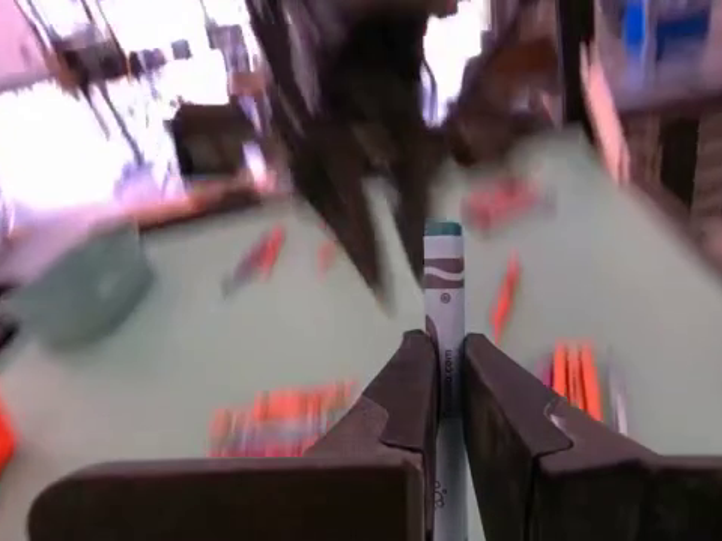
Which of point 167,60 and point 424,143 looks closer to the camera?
point 424,143

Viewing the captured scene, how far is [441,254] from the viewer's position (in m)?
0.116

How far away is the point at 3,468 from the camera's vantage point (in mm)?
433

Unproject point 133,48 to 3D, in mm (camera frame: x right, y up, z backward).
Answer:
(-1497, 1467, -3350)

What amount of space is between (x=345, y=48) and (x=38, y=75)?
4195mm

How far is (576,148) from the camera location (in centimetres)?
60.5

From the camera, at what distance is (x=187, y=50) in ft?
10.919

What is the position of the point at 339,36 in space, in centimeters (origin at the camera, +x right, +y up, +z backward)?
(-0.9, 9.9, -20.8)

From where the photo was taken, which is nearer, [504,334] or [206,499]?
[206,499]

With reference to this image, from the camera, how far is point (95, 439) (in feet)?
1.402

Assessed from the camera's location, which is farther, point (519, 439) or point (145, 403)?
point (145, 403)

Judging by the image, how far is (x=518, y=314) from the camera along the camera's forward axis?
0.390m

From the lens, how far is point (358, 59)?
0.719ft

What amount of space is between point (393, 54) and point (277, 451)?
10.37 inches

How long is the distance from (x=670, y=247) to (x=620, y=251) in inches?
1.60

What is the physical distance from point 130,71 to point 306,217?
3.340 m

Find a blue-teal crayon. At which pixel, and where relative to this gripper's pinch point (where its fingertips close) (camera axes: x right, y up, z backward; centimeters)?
(442, 286), offset (0.0, 1.6, -0.8)

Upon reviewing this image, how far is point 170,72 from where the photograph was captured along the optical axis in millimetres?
3394
